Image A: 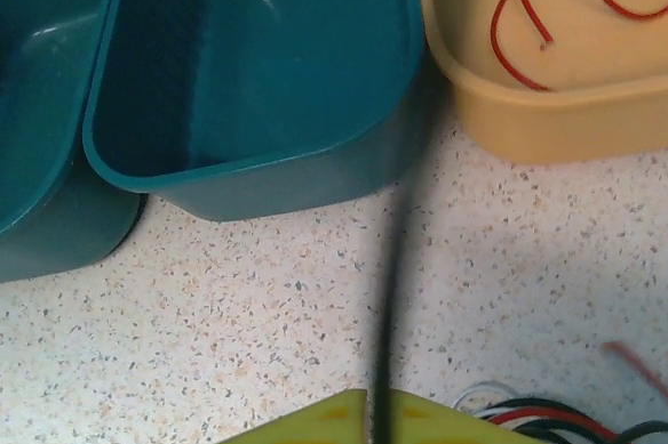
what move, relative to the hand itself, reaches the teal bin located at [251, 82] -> 3.0 in left, 1.6 in up and 9.1 in forward
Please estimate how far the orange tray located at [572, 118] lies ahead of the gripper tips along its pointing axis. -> 3.8 in
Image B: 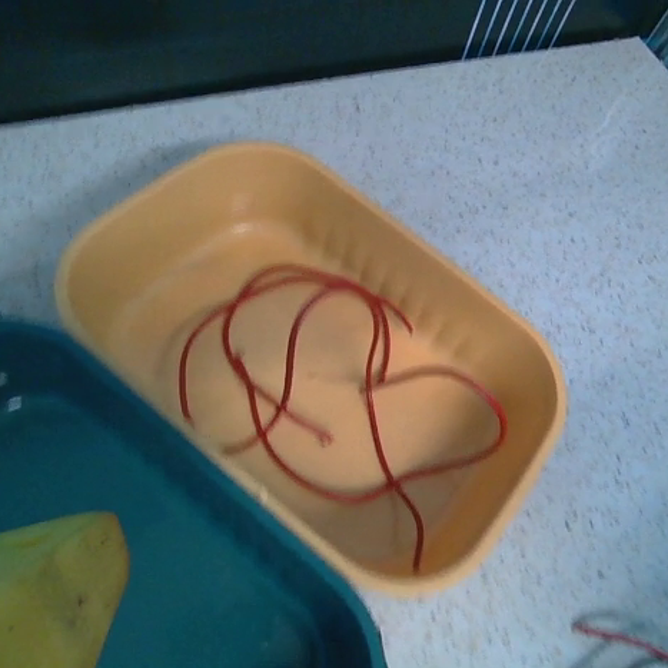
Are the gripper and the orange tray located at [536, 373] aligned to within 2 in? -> No
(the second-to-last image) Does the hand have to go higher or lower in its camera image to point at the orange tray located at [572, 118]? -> Up
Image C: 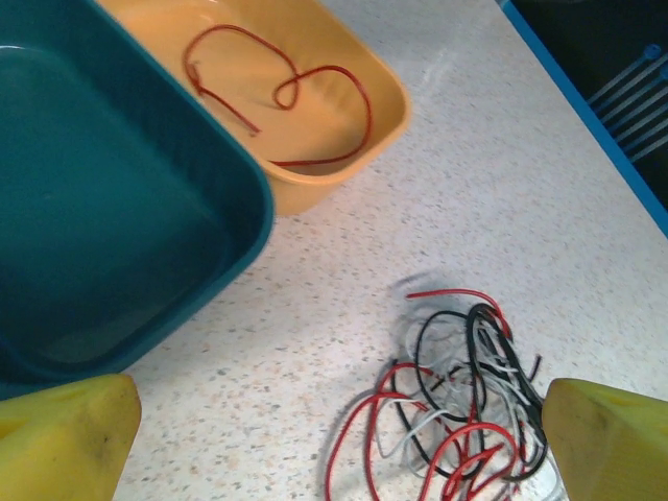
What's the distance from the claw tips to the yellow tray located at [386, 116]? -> 11.1 in
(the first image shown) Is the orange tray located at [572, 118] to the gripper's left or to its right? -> Right
